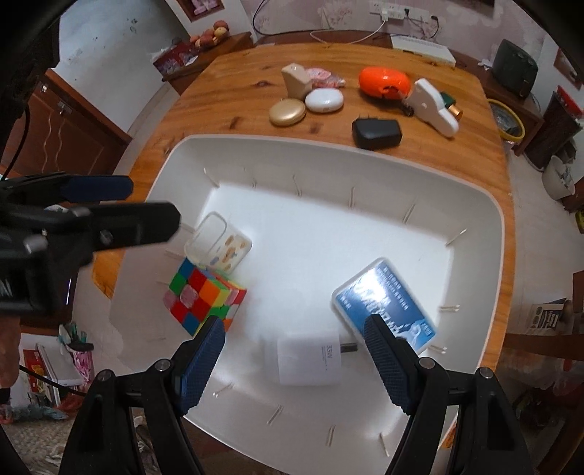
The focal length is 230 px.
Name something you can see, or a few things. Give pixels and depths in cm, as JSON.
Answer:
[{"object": "black charger", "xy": [376, 133], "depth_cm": 21.7}]

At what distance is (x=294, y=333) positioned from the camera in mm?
211

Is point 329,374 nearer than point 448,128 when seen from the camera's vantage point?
Yes

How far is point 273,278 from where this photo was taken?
22.8cm

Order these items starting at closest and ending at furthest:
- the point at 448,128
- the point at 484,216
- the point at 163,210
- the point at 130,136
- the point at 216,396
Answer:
the point at 163,210 < the point at 484,216 < the point at 216,396 < the point at 448,128 < the point at 130,136

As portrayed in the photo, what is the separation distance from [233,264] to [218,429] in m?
0.162

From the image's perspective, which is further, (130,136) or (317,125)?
(130,136)

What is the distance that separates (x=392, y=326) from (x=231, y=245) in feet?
0.531

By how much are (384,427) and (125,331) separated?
28.9 cm

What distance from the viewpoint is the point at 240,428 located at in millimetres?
146

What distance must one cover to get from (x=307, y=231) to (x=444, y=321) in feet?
0.533

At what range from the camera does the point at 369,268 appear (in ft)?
0.582

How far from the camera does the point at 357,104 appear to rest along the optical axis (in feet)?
0.855

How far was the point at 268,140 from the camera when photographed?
16.9 centimetres

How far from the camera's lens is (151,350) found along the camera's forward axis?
0.661ft

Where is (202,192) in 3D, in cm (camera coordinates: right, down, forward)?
(-11.6, -8.2, 25.6)

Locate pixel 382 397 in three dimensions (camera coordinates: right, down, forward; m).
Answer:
(0.084, 0.134, 0.176)

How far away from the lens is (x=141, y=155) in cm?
34.8
